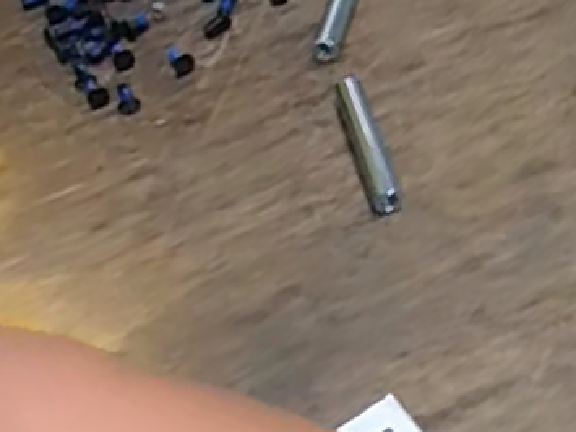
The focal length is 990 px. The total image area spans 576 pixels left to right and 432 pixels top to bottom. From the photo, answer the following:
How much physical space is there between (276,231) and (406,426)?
0.13 m

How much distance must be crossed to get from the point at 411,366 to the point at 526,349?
0.174 feet

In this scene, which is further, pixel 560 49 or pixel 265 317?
pixel 560 49

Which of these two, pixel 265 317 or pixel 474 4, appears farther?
pixel 474 4

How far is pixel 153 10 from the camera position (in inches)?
24.78

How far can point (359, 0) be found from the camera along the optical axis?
0.61 metres

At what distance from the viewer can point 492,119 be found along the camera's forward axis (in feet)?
1.75

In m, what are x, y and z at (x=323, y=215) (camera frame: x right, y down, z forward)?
(0.018, 0.000, 0.507)

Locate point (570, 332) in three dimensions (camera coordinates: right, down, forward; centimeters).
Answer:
(12.9, 5.3, 44.3)

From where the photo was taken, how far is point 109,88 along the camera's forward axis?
1.917ft

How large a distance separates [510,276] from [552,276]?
0.02 m

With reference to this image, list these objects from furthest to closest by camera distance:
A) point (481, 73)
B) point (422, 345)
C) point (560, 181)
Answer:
point (481, 73) → point (560, 181) → point (422, 345)

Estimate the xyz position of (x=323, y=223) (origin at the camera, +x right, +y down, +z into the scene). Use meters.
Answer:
(0.018, 0.004, 0.505)

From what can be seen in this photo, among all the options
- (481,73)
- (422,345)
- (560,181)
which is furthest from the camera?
(481,73)

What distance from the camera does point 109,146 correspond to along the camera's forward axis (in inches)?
22.09

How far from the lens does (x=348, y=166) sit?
526 millimetres

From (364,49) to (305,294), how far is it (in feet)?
0.57

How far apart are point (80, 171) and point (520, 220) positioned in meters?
0.24

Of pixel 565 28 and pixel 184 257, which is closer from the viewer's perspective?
pixel 184 257

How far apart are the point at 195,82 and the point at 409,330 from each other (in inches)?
8.36

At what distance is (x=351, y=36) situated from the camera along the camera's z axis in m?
0.59

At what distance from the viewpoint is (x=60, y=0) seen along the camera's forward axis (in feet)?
2.11

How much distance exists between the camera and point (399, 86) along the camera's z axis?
561 millimetres
